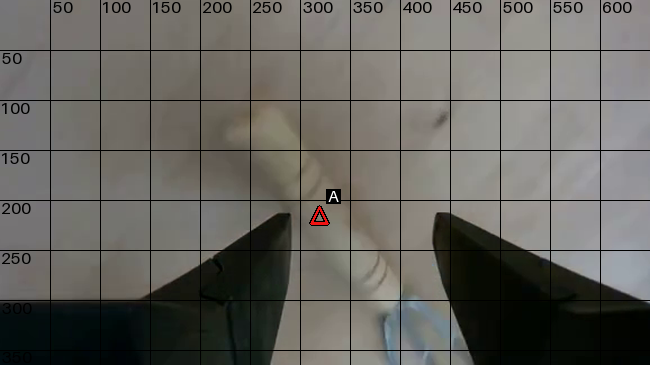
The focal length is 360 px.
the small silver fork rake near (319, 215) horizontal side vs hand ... left
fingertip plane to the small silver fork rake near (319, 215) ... 3 centimeters
